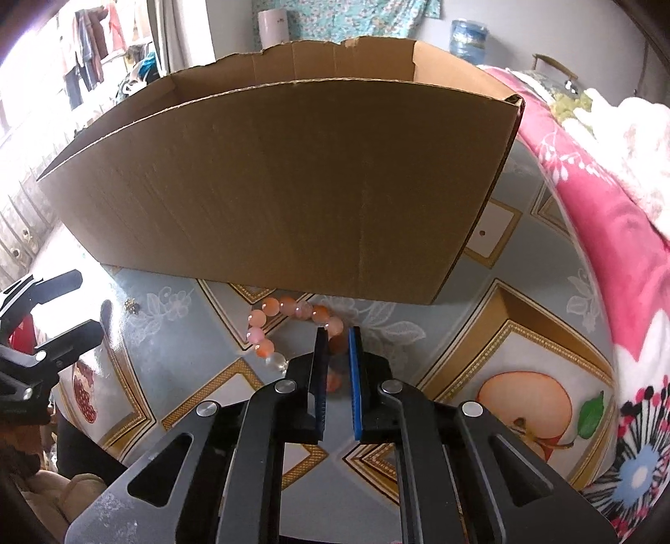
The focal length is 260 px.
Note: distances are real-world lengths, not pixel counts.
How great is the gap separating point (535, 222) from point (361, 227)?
0.159 metres

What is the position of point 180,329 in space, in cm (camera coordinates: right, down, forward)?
(-9.8, 3.3, 13.2)

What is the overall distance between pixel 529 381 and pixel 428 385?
0.057 m

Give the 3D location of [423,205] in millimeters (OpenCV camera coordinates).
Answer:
(26, -22, 77)

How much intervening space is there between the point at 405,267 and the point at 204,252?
0.099 meters

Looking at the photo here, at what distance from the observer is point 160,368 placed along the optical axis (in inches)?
4.65

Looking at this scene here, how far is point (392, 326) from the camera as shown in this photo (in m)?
0.131

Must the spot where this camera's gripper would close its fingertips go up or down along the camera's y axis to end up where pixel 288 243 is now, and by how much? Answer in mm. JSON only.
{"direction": "up", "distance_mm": 50}

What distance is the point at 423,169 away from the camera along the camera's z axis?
0.065 m

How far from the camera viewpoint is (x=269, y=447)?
0.053 metres

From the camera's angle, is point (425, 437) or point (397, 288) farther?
point (397, 288)

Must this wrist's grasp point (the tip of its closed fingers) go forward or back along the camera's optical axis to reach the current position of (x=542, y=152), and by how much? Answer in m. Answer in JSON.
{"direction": "forward", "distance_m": 0.104}

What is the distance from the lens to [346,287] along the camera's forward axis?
130mm

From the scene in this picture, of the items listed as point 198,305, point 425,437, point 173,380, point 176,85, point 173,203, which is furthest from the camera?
point 176,85

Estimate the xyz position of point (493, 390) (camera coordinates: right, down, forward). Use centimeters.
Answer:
(7.6, 5.8, 10.3)

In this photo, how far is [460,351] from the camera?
119 millimetres

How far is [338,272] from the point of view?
0.119 m

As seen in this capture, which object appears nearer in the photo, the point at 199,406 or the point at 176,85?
the point at 199,406

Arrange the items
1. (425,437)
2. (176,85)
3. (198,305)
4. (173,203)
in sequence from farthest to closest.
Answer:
(176,85), (198,305), (173,203), (425,437)

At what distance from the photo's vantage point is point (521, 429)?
0.087m

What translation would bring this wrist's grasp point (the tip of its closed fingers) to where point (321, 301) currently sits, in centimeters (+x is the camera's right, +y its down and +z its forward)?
(-1.2, -2.2, 1.1)

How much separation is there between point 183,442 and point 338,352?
0.085 meters

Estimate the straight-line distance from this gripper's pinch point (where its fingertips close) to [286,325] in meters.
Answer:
0.032

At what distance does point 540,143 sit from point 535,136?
0.92 inches

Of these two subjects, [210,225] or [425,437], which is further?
[210,225]

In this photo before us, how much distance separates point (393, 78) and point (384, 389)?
0.265m

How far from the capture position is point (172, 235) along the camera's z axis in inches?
4.30
